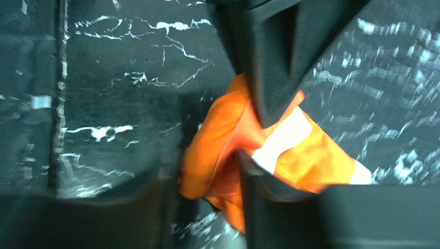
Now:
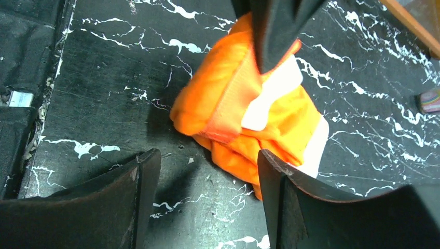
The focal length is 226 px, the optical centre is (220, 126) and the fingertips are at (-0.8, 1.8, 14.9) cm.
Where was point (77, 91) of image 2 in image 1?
[84, 85]
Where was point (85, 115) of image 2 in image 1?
[95, 104]
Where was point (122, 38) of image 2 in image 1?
[113, 32]
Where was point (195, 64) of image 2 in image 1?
[186, 40]
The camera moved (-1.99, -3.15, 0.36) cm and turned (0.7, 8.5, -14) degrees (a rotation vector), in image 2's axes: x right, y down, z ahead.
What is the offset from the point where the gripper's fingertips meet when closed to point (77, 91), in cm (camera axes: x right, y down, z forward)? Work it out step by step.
Match in image 1: (84, 85)
Lens distortion: small
Corrected for the turn = (84, 85) rotated by (-0.7, -8.5, 14) degrees = (50, 44)
Parallax in y = 44 − 91 = -47 px
Pixels from centre = 44 − 126 = -82 px
Depth = (focal length × move down − pixels from centre × move ahead) / parallax = (226 × (-3.15) − (-82) × 0.36) / (-47) = (-711.9 − (-29.52)) / (-47) = -682.38 / (-47) = 14.5 cm
Right of the camera = (x − centre x) × depth / focal length = (77 − 220) × 14.5 / 226 = -9.2 cm
Down from the camera = (y − centre y) × depth / focal length = (91 − 126) × 14.5 / 226 = -2.2 cm
Offset = (right, down, depth) − fingertips = (-9.2, -2.2, 14.5) − (-0.8, 1.8, 14.9) = (-8.4, -4.0, -0.4) cm
Between the fingers? no
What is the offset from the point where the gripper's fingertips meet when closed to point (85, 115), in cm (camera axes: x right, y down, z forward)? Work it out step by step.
Match in image 1: (95, 104)
Lens distortion: small
Corrected for the turn = (95, 104) rotated by (-0.7, -8.5, 14) degrees = (58, 68)
Parallax in y = 68 − 115 = -47 px
Pixels from centre = 68 − 126 = -58 px
Depth = (focal length × move down − pixels from centre × move ahead) / parallax = (226 × (-3.15) − (-58) × 0.36) / (-47) = (-711.9 − (-20.88)) / (-47) = -691.02 / (-47) = 14.7 cm
Right of the camera = (x − centre x) × depth / focal length = (85 − 220) × 14.7 / 226 = -8.8 cm
Down from the camera = (y − centre y) × depth / focal length = (115 − 126) × 14.7 / 226 = -0.7 cm
Offset = (right, down, depth) − fingertips = (-8.8, -0.7, 14.7) − (-0.8, 1.8, 14.9) = (-8.0, -2.5, -0.2) cm
Between the fingers? no
